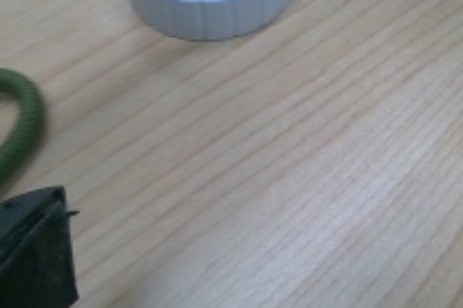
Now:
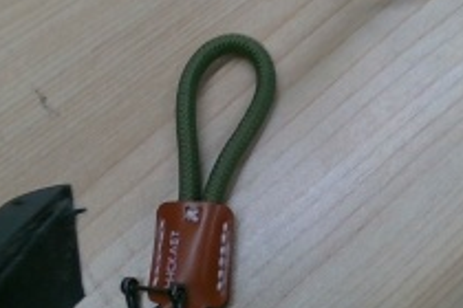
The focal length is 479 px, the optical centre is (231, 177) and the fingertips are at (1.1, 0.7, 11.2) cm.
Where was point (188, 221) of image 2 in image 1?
out of view
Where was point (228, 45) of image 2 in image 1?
out of view
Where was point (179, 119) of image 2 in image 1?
out of view
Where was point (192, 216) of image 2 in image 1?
out of view
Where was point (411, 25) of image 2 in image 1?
[213, 71]
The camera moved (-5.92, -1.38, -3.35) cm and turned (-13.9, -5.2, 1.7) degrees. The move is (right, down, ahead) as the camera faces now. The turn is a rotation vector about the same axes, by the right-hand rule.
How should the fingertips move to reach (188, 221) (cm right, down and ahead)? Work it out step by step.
In image 1: out of view, so can't triangulate
Estimated depth ≈ 15.0 cm
Right of the camera = (x − centre x) × depth / focal length = (188 − 231) × 15.0 / 479 = -1.3 cm
Down from the camera = (y − centre y) × depth / focal length = (221 − 177) × 15.0 / 479 = 1.4 cm
From the fingertips = (right, down, depth) − fingertips = (-1.3, 1.4, 15.0) − (1.1, 0.7, 11.2) = (-2.4, 0.7, 3.8) cm
Would the fingertips close on that exact spot? no
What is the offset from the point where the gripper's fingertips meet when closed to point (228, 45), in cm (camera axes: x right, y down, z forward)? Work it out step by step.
In image 1: out of view, so can't triangulate
Estimated depth ≈ 17.1 cm
Right of the camera = (x − centre x) × depth / focal length = (228 − 231) × 17.1 / 479 = -0.1 cm
Down from the camera = (y − centre y) × depth / focal length = (45 − 177) × 17.1 / 479 = -4.7 cm
From the fingertips = (right, down, depth) − fingertips = (-0.1, -4.7, 17.1) − (1.1, 0.7, 11.2) = (-1.2, -5.4, 5.9) cm
Would the fingertips close on that exact spot? no
